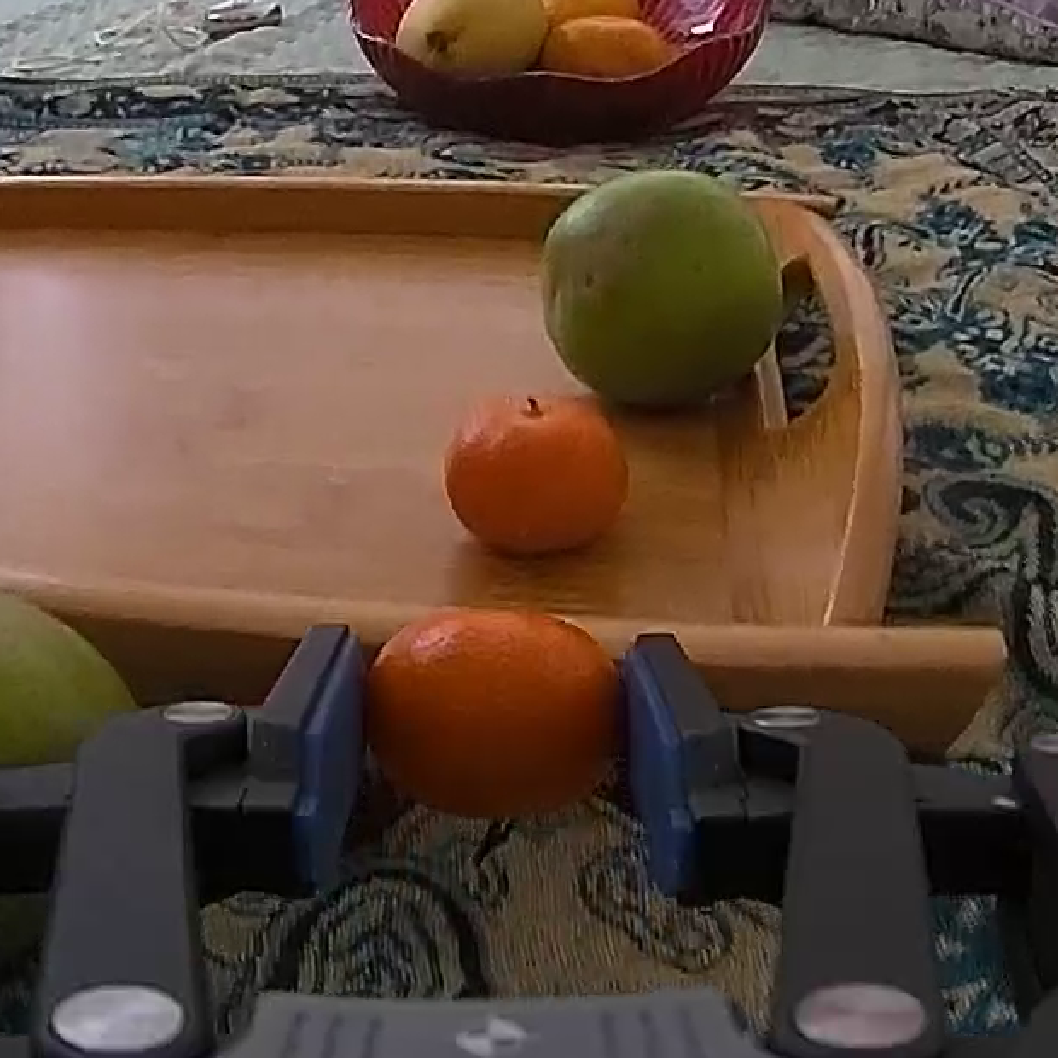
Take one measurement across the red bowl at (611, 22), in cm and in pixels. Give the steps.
Physical span ≈ 21.5 cm
Edge pixels: (352, 22), (765, 22)
Span in the image = 765 − 352 = 413 px
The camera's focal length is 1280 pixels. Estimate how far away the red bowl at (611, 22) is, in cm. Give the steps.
Depth = focal length × physical span ÷ span in the image = 1280 × 21.5 ÷ 413 = 66.6 cm
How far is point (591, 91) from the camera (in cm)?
57.8
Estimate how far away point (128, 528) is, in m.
0.265
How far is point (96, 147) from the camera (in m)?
0.569
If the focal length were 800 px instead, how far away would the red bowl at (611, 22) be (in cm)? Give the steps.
Depth = focal length × physical span ÷ span in the image = 800 × 21.5 ÷ 413 = 41.6 cm
